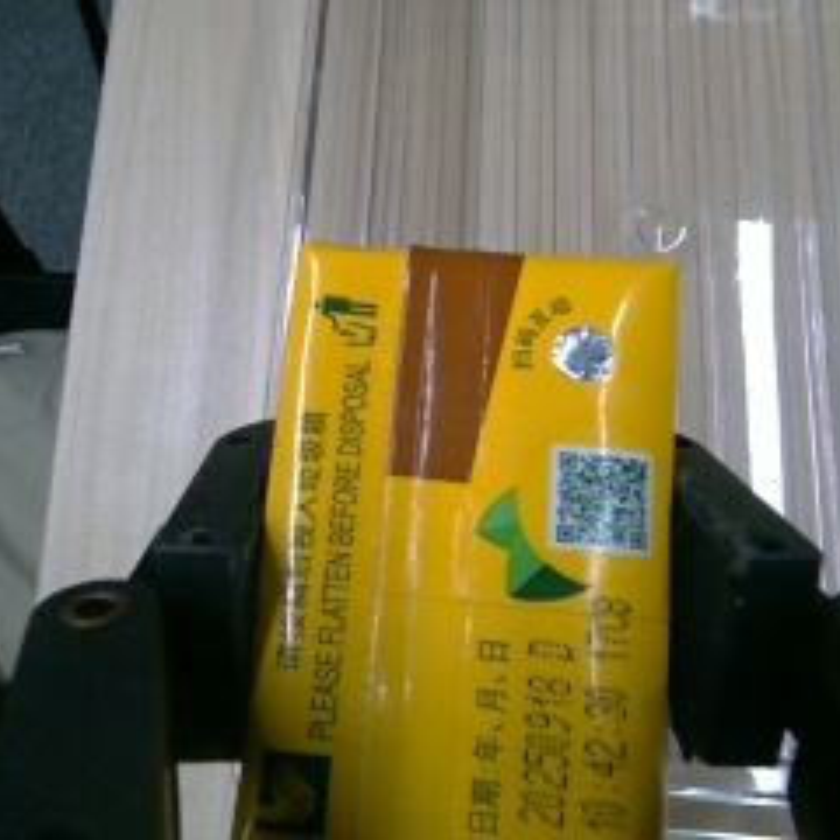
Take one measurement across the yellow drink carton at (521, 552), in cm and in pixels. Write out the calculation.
Actual size ≈ 4.0 cm
Edges: (270, 539), (671, 561)
Size in the image = sqrt((671 - 270)^2 + (561 - 539)^2) = 402 px
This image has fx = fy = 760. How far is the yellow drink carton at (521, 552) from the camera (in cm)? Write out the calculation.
Distance = focal length * actual size / size in the image = 760 * 4.0 / 402 = 7.6 cm
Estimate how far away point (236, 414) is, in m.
0.196
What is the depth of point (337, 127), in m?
0.216
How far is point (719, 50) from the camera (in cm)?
21.4
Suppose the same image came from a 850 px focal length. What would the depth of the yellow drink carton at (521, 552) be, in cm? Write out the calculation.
Distance = focal length * actual size / size in the image = 850 * 4.0 / 402 = 8.5 cm
